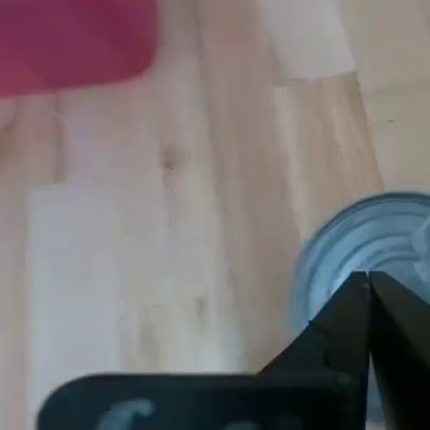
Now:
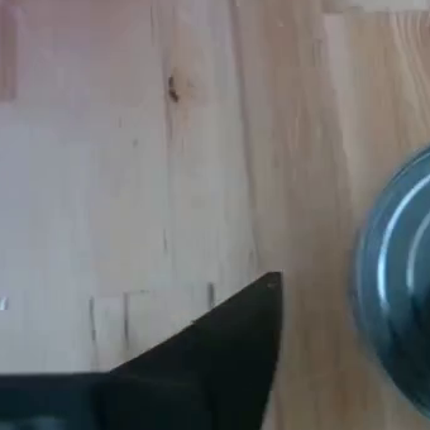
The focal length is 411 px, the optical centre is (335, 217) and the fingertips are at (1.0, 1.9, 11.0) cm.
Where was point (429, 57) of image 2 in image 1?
[356, 108]
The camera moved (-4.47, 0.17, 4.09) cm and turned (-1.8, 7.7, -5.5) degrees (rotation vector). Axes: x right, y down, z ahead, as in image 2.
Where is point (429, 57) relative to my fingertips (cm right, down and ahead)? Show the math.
Same point in image 1: (356, 108)
Lens distortion: small
Corrected for the turn = (356, 108) rotated by (1.8, -7.7, 5.5) degrees = (312, 94)
Parallax in x = 312 − 429 = -117 px
Pixels from centre = 312 − 335 = -23 px
Depth = (focal length × move right − pixels from centre × move ahead) / parallax = (411 × (-4.47) − (-23) × 4.09) / (-117) = (-1837.17 − (-94.07)) / (-117) = -1743.1 / (-117) = 14.9 cm
Right of the camera = (x − centre x) × depth / focal length = (429 − 335) × 14.9 / 411 = 3.4 cm
Down from the camera = (y − centre y) × depth / focal length = (57 − 217) × 14.9 / 411 = -5.8 cm
From the fingertips = (right, down, depth) − fingertips = (3.4, -5.8, 14.9) − (1.0, 1.9, 11.0) = (2.4, -7.7, 3.9) cm
Between the fingers? no
